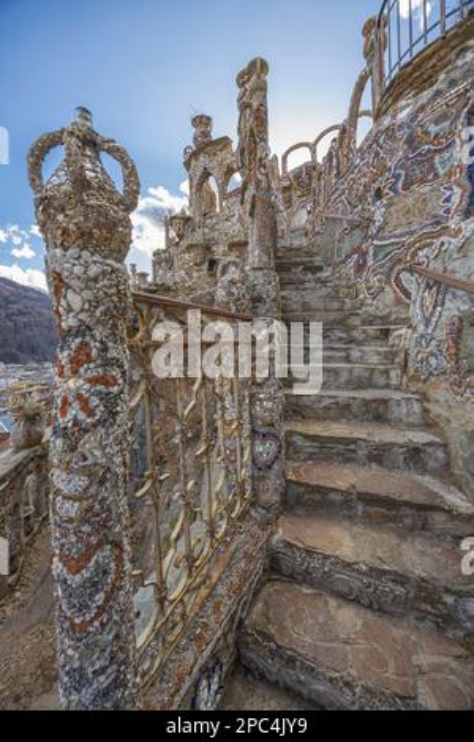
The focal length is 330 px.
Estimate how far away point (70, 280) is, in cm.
83.9
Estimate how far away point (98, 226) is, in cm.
83.2
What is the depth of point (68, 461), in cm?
85.3
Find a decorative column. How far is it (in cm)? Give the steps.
Position in the image: (90, 412)
Opposite edges: (81, 109), (95, 706)
Span in pixels = sqrt((95 - 81)^2 + (706 - 109)^2) = 597 px
Actual span: about 154.6 cm
Distance = focal length * actual span / span in pixels = 330 * 154.6 / 597 = 85.5 cm
